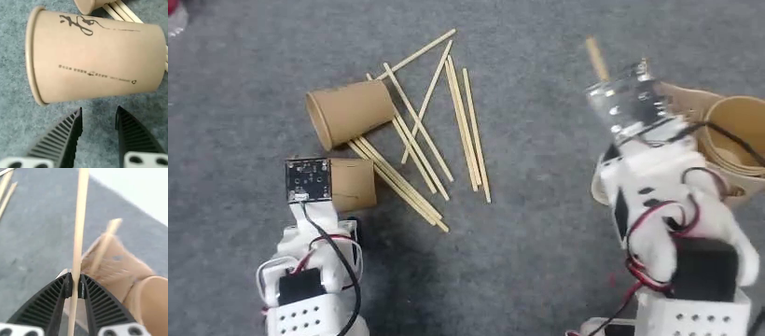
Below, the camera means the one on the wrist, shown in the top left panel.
Query: For this image, determine the depth of the brown paper cup at (89, 57). I need it in inches. Answer in JSON.
Result: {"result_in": 3.6}
Query: Not the length, the width: how wide is the brown paper cup at (89, 57)? I need it in inches. Answer in JSON.
Result: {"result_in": 2.1}
Query: Compute the real length of the brown paper cup at (89, 57). I need it in inches. Answer in JSON.
Result: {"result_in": 3.3}
